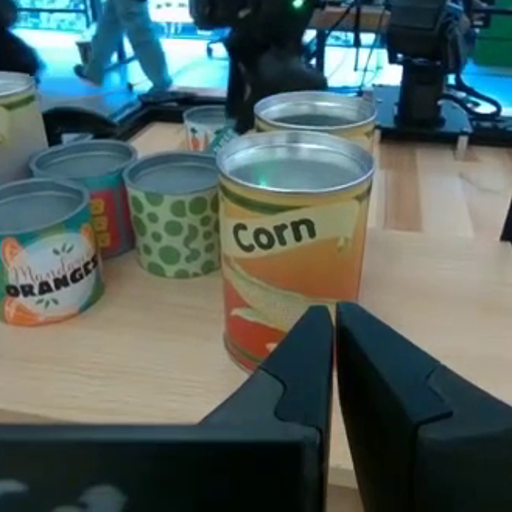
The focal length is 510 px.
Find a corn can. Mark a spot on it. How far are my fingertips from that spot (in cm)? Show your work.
Where the fingertips would meet: at (330, 326), depth ≈ 11.0 cm
Corn can: at (326, 112), depth ≈ 28.0 cm
Ahead = object depth - fingertip depth = 28.0 - 11.0 = 17.0 cm
Right of the fingertips ≈ 1.3 cm
Down from the fingertips ≈ -8.9 cm
Total distance = √(ahead² + right² + down²) = √(17.0² + 1.3² + (-8.9)²) = 19.2 cm
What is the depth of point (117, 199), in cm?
30.7
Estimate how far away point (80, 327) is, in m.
0.268
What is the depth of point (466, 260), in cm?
33.0
